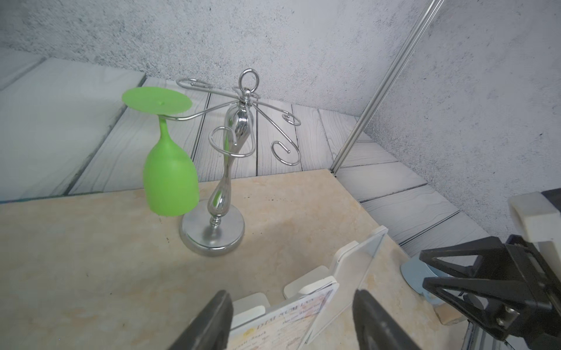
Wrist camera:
The horizontal offset in the image from the tool tip to the chrome stand at pixel (212, 239) is 164 millimetres left.
Projected onto the approach axis, the distance from the fingertips to the chrome stand at pixel (212, 239) comes to 274 millimetres.
